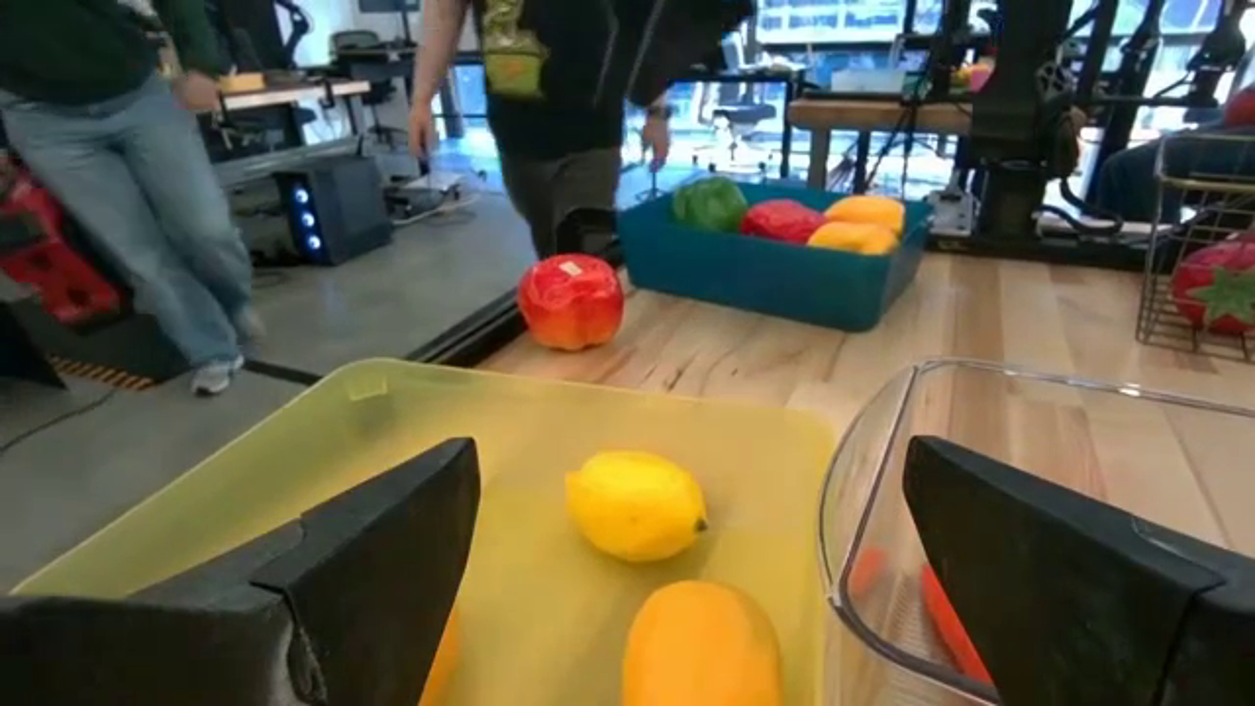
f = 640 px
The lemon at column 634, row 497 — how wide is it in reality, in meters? About 0.062 m
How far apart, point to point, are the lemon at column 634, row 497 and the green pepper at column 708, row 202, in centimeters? About 39.9 cm
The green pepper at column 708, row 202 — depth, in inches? About 23.9 in
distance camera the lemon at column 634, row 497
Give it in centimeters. About 27.5 cm
